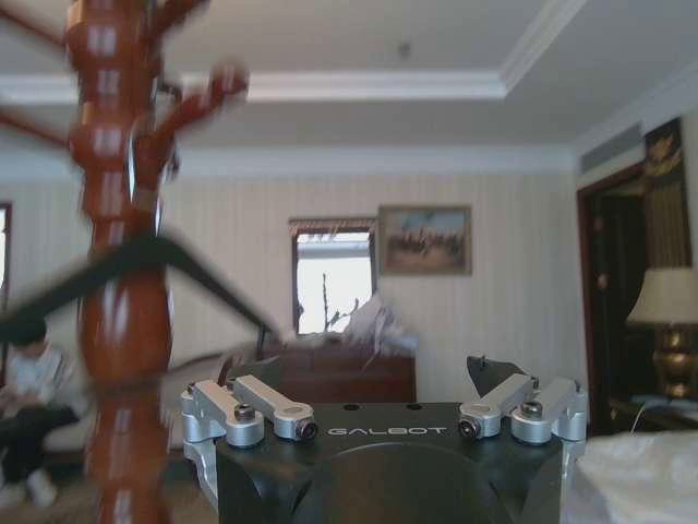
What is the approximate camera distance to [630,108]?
2.996 meters

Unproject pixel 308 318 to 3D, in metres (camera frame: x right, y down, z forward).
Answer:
(-0.361, 0.416, 3.569)

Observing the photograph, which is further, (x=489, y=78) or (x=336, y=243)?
(x=336, y=243)

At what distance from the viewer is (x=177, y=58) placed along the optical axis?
246.0 cm

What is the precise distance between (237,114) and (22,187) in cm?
214.6

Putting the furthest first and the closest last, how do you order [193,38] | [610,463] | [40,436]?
[40,436] → [193,38] → [610,463]

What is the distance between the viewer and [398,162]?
12.321 feet

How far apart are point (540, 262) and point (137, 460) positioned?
383.7cm

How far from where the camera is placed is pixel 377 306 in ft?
10.748

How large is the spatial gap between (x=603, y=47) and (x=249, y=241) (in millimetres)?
2777

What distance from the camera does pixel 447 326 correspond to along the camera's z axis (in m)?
3.676

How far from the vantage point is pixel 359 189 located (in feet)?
12.223

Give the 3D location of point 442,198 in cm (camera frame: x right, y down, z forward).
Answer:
(78.8, -60.8, 374.9)

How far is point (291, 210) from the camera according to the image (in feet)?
12.097

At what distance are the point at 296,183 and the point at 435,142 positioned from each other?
123.5 centimetres

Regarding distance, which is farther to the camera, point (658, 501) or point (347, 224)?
point (347, 224)

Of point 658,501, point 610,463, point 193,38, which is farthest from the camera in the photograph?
point 193,38

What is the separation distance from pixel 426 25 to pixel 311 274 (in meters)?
2.034

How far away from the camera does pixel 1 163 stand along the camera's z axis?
3618 millimetres

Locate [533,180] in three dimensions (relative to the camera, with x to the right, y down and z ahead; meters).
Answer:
(1.611, -0.772, 3.793)

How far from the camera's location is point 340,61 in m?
2.571

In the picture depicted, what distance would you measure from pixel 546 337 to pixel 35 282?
14.228 feet

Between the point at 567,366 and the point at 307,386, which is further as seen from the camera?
the point at 567,366
